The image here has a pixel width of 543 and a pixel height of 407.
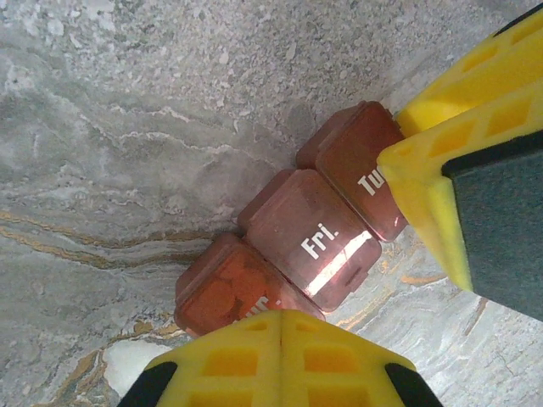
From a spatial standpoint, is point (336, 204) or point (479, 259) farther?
point (336, 204)

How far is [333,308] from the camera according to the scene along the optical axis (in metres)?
0.101

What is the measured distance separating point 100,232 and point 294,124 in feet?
0.233

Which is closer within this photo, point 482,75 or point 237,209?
point 482,75

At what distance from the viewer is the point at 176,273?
4.26 inches

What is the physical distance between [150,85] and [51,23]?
0.029 metres

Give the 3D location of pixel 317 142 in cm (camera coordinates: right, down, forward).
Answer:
(1.3, -1.9, 10.4)

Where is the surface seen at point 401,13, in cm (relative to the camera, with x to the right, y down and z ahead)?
(4.7, -7.1, 12.2)

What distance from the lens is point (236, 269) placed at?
91 mm

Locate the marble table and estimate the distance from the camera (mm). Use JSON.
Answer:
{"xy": [128, 128], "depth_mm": 98}

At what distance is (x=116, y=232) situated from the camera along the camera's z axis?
0.101 metres

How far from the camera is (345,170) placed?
98 mm

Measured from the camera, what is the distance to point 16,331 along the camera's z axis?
0.315 ft

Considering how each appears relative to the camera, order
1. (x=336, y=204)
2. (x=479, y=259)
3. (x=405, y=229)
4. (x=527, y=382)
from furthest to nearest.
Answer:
1. (x=527, y=382)
2. (x=405, y=229)
3. (x=336, y=204)
4. (x=479, y=259)

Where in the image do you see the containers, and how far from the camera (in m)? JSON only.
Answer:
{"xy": [310, 237], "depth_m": 0.096}

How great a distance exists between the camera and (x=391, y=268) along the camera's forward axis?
135 mm

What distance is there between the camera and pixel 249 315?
92 millimetres
